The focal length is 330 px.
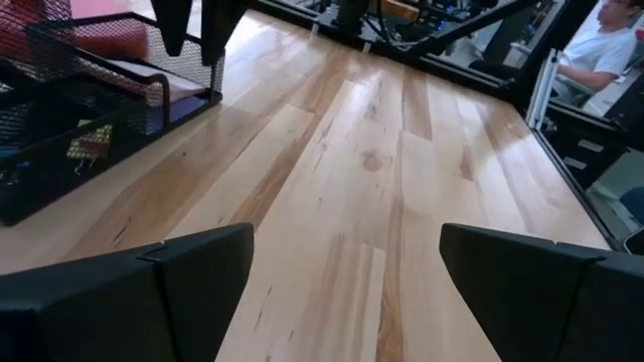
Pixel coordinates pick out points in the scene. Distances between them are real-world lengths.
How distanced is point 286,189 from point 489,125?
0.411 meters

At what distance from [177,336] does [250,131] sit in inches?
10.30

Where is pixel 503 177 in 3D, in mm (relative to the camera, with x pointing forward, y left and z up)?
(389, -215, 7)

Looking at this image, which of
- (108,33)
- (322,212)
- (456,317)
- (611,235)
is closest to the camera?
(456,317)

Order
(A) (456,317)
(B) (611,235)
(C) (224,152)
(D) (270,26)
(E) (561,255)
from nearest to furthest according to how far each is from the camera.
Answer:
(E) (561,255) → (A) (456,317) → (C) (224,152) → (B) (611,235) → (D) (270,26)

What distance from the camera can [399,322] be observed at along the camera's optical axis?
19.5 centimetres

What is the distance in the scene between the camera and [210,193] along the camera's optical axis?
23.4 centimetres

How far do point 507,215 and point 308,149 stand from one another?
0.685 ft

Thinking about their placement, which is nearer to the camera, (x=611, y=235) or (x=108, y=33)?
(x=108, y=33)

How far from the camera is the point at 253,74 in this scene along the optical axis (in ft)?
1.381

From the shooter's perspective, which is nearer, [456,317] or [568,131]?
[456,317]

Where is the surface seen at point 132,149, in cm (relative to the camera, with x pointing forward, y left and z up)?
(23.9, 14.2, 2.5)

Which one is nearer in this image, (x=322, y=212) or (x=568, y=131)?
(x=322, y=212)

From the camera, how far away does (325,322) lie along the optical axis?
18.2 centimetres

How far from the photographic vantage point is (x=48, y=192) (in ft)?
0.616

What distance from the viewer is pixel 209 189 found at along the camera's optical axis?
0.237 meters

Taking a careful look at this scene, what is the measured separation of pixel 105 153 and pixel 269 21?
525mm

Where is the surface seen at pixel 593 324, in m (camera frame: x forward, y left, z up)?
(0.060, -0.050, -0.026)

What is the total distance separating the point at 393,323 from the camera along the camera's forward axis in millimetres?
193

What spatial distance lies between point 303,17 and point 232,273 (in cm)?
68.8

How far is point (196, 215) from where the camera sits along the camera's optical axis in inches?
8.47

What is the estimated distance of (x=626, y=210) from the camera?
1399 mm

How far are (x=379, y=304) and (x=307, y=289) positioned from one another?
4.6 centimetres
